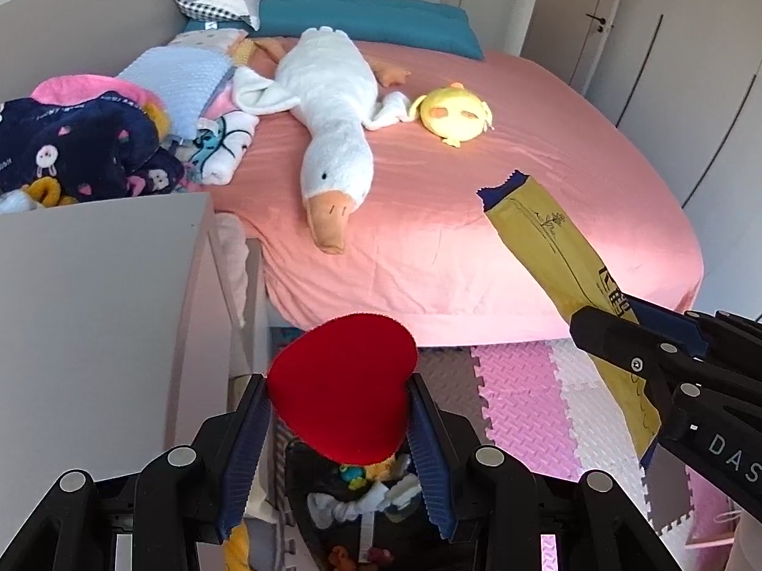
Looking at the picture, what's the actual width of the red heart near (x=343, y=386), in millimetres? 41
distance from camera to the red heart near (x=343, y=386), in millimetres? 104
